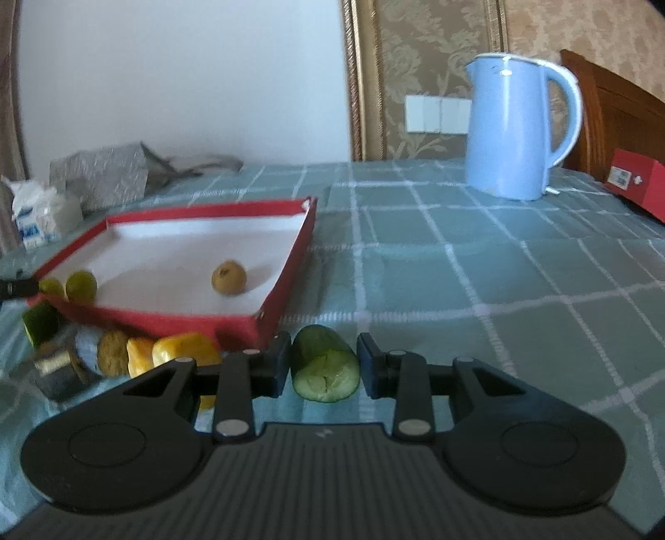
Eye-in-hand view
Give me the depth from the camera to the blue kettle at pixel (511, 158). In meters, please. 0.392 meters
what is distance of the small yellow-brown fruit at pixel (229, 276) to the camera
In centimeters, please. 23.6 centimeters
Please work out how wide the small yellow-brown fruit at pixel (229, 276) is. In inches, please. 1.1 inches
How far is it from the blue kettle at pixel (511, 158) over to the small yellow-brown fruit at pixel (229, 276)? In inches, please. 16.9 inches
